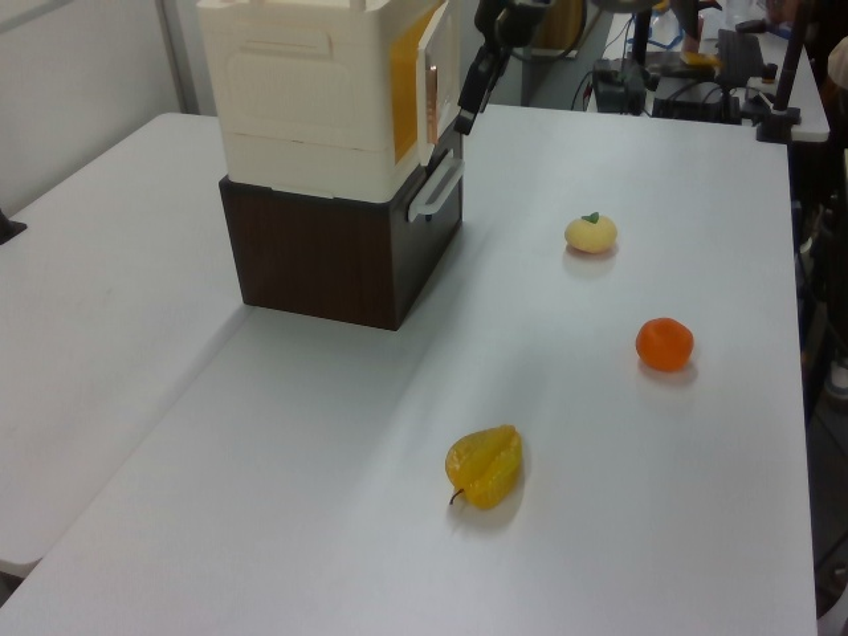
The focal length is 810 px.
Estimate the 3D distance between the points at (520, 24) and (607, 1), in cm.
14.1
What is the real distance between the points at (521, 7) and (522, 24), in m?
0.02
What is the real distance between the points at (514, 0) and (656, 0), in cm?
17.3
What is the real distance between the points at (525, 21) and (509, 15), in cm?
2.0
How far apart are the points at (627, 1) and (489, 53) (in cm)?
19.8
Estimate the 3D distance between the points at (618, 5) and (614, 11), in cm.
1.7
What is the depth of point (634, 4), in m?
0.79
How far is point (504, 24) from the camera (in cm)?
91.2
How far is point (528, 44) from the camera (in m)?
0.94
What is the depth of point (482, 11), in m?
0.92
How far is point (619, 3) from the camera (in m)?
0.79
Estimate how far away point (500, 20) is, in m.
0.91
